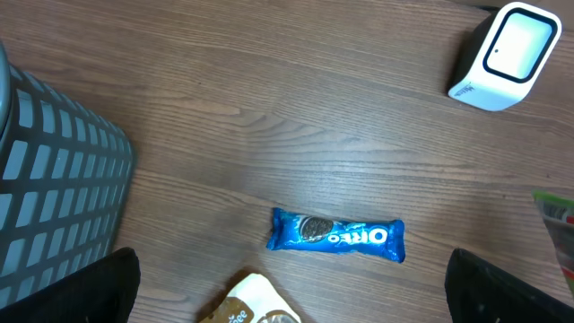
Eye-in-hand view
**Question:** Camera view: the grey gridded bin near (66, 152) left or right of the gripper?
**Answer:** Left, judging by the image.

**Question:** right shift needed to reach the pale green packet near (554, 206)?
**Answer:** Yes

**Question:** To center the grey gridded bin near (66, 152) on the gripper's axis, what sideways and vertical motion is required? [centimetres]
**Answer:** You'd move 18.3 cm left and 2.5 cm down.

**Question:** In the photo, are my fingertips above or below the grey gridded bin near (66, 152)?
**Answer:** In the photo, the fingertips are below the grey gridded bin near (66, 152).

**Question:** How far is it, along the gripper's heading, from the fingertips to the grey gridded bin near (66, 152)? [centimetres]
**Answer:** 14.7 cm.

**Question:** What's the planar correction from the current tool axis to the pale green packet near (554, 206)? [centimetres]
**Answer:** Go 31.5 cm right and 12.6 cm down.

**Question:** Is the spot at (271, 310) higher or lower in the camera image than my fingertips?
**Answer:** In the camera image, the spot at (271, 310) appears lower than the fingertips.

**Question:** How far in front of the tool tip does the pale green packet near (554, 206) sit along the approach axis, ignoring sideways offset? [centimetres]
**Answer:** 21.4 cm forward.

